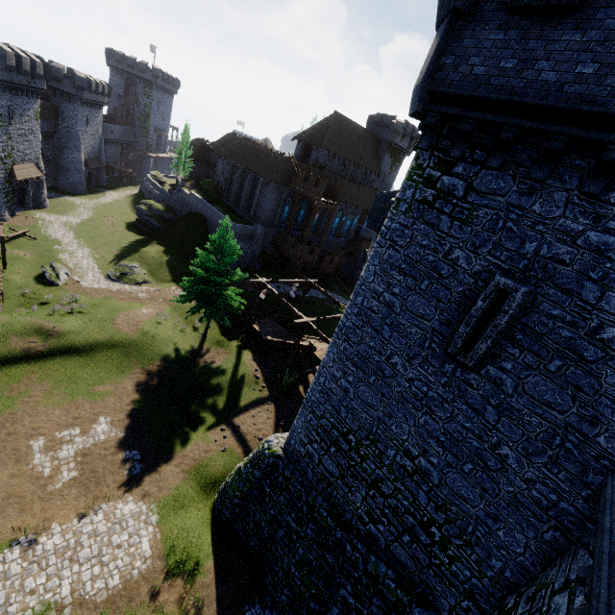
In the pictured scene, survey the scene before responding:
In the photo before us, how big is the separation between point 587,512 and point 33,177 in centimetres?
5519

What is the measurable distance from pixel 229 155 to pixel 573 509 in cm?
5068

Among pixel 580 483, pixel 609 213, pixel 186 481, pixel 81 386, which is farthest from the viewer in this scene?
pixel 81 386

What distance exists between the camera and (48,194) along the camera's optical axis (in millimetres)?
46969

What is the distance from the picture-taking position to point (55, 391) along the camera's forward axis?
63.4 feet

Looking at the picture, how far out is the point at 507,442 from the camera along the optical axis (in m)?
7.58

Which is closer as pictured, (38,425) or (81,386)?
(38,425)

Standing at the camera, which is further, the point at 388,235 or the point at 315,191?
the point at 315,191

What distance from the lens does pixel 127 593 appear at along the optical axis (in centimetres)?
1203

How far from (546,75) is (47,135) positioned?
6309cm

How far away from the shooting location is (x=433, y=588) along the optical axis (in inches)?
361

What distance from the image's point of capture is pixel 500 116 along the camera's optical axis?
696 centimetres

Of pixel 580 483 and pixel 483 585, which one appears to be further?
pixel 483 585

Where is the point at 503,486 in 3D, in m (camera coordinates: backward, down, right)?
(-7.71, 4.49, 4.90)

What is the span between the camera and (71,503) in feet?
46.6

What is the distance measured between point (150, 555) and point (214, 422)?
8.08m

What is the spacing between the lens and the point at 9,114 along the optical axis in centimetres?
3325

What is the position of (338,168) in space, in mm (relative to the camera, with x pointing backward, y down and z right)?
(-48938, -22098, 4970)

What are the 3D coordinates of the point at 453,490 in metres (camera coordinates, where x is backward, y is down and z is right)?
(-8.60, 5.12, 4.07)

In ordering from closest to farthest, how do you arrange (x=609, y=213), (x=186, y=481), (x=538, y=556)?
1. (x=609, y=213)
2. (x=538, y=556)
3. (x=186, y=481)

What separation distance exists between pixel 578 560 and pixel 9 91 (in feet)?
175

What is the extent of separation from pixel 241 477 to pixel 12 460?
11229 mm

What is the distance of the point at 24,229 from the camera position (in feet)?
116
